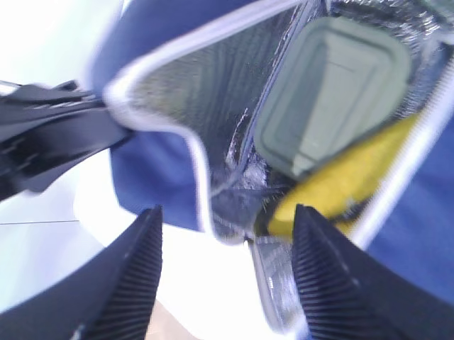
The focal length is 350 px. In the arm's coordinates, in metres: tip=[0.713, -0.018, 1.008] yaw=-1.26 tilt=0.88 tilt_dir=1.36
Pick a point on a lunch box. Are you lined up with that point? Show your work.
Lunch box: at (333, 91)
Going straight down, the gripper lands at: (410, 185)
Error right in the image ≈ -0.062 m
Error up in the image ≈ 0.076 m
Image right, in the arm's axes = (cos(yaw), sin(yaw)) = (cos(-1.26), sin(-1.26)) = (0.306, -0.952)
Image up, in the arm's axes = (-sin(yaw), cos(yaw)) = (0.952, 0.306)
Move = error right × image right + error up × image up = -0.062 × (0.306, -0.952) + 0.076 × (0.952, 0.306) = (0.053, 0.082) m
New position = tip + move = (0.713, -0.018) + (0.053, 0.082) = (0.766, 0.064) m
Length of the move = √(0.053² + 0.082²) = 0.098 m
Lined up (within 0.02 m)? 0.098 ≥ 0.02, so no
